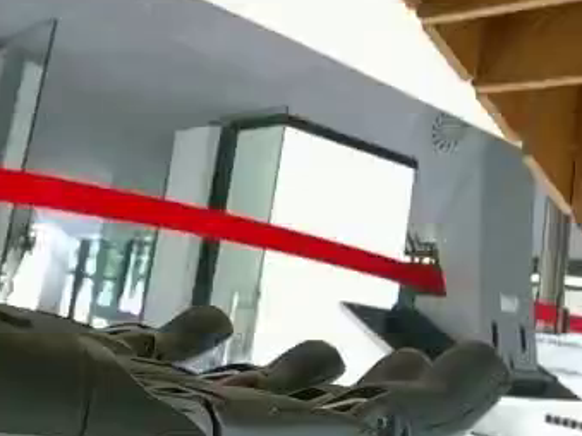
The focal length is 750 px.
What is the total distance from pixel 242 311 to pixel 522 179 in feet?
7.45

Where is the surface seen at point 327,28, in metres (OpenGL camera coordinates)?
(0.023, 0.119, -0.459)

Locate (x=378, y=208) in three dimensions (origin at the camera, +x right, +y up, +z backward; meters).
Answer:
(0.490, 0.057, -4.117)

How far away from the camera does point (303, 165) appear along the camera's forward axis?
3754 millimetres

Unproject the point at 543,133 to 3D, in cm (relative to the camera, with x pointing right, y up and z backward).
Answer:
(7.2, 2.5, -20.9)

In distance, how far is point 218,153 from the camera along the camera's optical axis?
4.16m

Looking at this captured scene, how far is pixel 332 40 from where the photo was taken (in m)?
0.48

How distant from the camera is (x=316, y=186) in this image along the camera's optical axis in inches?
150.21

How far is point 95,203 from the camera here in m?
1.13

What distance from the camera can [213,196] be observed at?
4187mm

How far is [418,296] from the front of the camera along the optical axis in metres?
1.56

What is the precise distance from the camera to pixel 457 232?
1.51m

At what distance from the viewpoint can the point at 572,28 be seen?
6.88 inches
